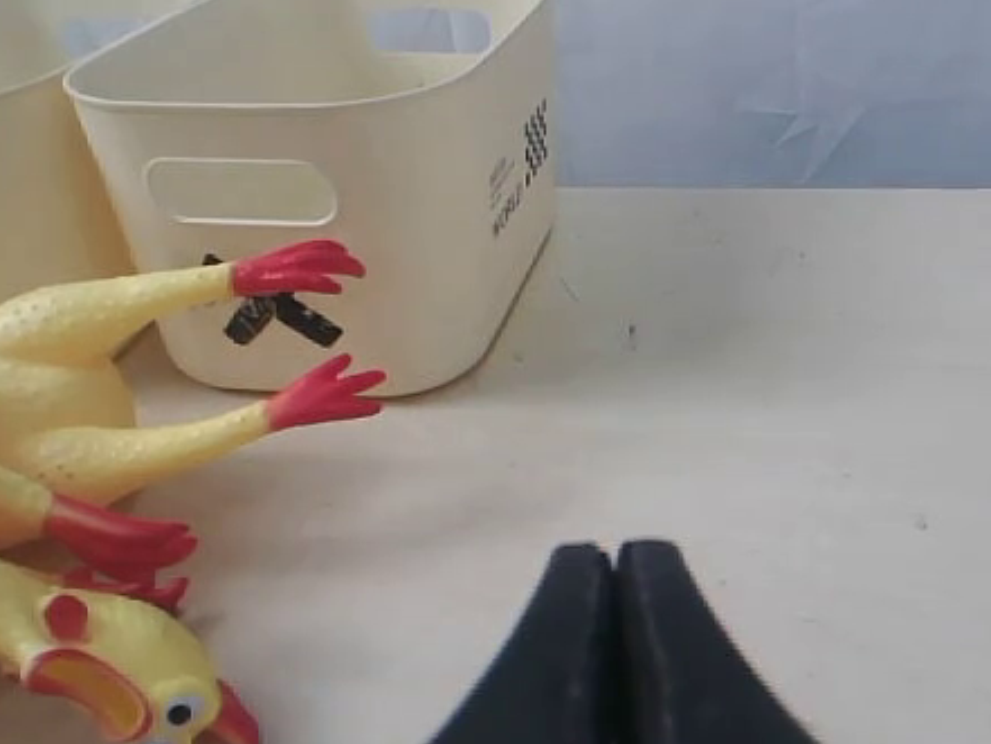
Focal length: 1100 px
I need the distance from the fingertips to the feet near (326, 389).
11.8 inches
